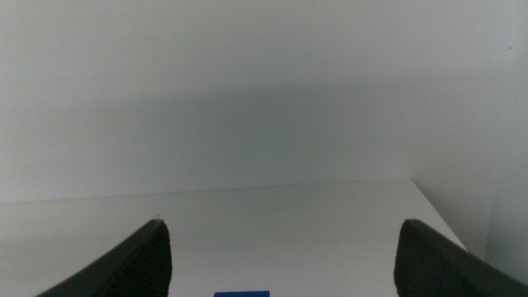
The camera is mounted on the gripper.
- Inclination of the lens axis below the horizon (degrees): 19 degrees
